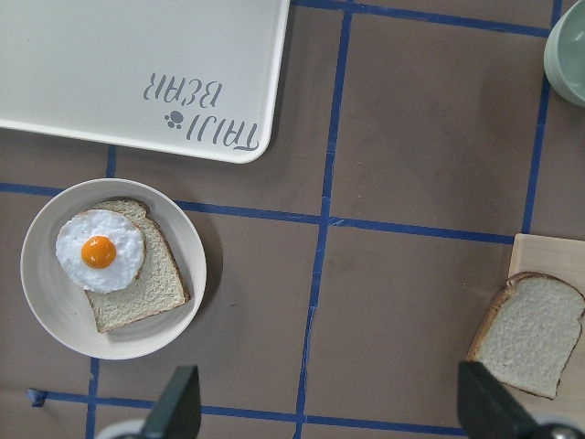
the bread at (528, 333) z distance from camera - 48 cm
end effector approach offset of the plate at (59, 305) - 31 cm
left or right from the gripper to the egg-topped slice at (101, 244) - left
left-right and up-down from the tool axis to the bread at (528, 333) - 25 cm right, 10 cm down
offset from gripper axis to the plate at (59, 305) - 28 cm left, 7 cm down
